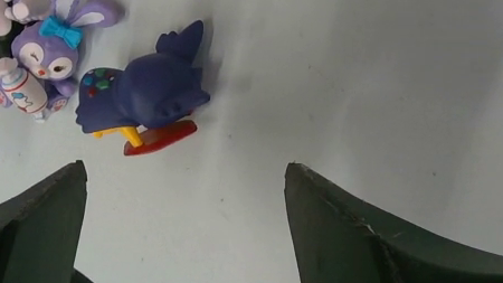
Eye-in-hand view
gripper nearer the dark blue toy at pixel (157, 91) vs the purple rabbit toy at pixel (45, 48) = The dark blue toy
